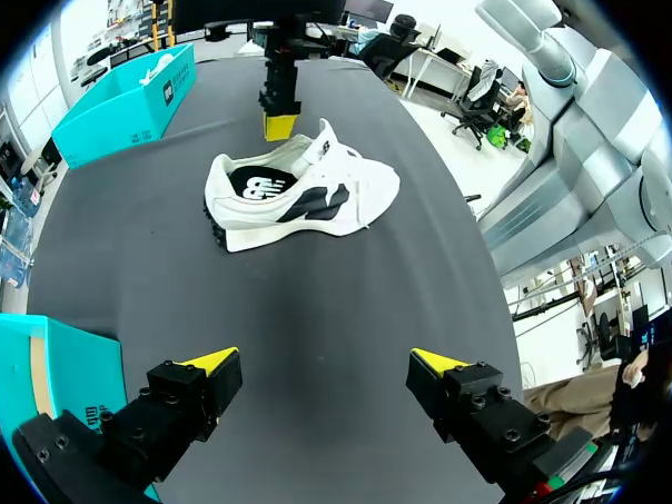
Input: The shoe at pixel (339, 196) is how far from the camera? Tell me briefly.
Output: From the lens, the shoe at pixel (339, 196) is about 29.6 cm away.
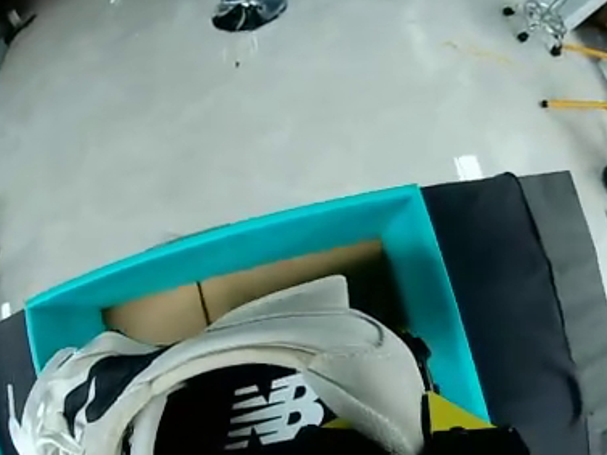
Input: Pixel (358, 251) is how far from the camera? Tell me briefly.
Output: From the lens, pixel (358, 251) is about 36.5 cm away.
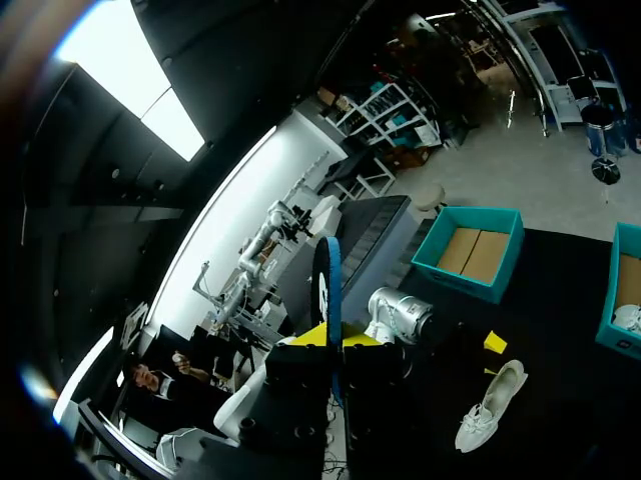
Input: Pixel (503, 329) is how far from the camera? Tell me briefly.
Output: From the lens, pixel (503, 329) is about 46.0 cm away.
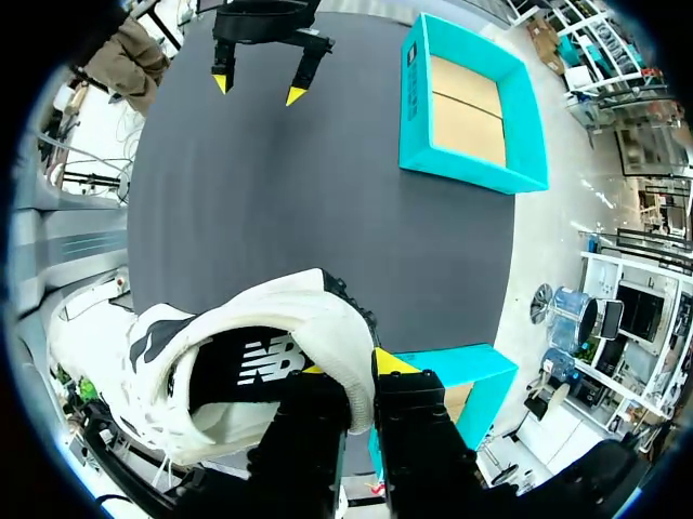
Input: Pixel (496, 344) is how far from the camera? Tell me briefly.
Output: From the lens, pixel (496, 344) is about 155.3 cm away.
